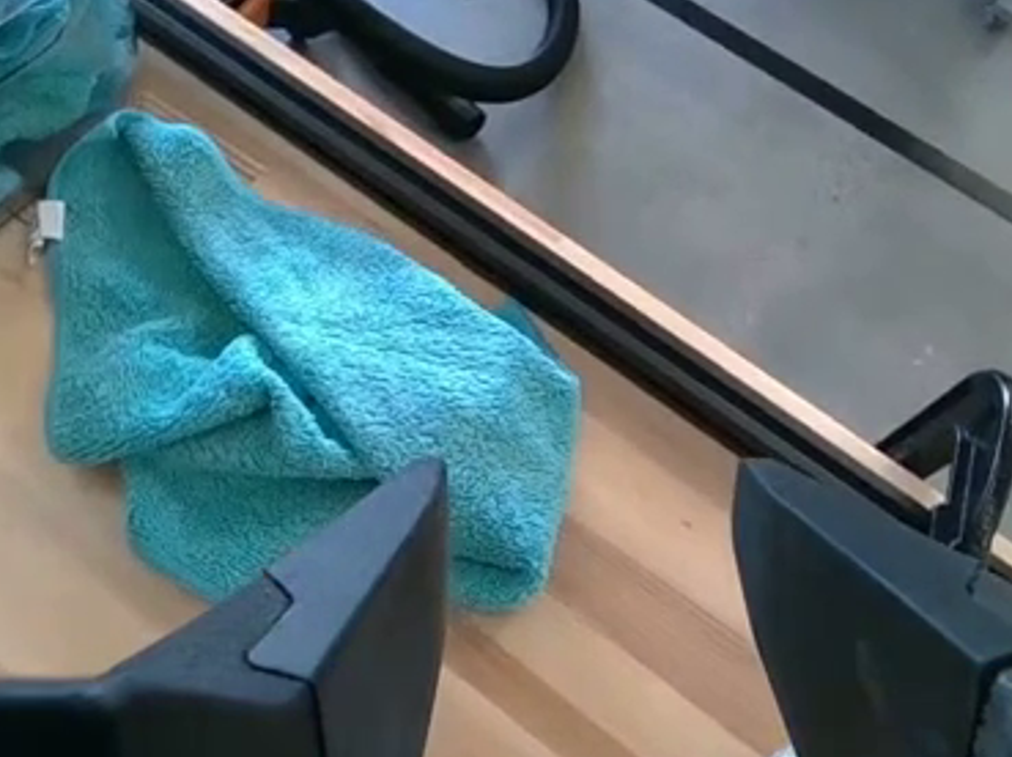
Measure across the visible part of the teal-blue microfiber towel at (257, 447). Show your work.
Physical size ≈ 15.7 cm
Endpoints: (178, 581), (381, 242)
Size in pixels = √((381 - 178)² + (581 - 242)²) = 395 px
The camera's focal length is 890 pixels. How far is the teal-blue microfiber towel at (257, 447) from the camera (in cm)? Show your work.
Distance from the camera = focal length · physical size / size in pixels = 890 · 15.7 / 395 = 35.4 cm
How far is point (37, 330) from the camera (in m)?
0.354
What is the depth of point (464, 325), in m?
0.359
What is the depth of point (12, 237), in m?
0.372
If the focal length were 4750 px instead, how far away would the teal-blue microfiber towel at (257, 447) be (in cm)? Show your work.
Distance from the camera = focal length · physical size / size in pixels = 4750 · 15.7 / 395 = 188.8 cm
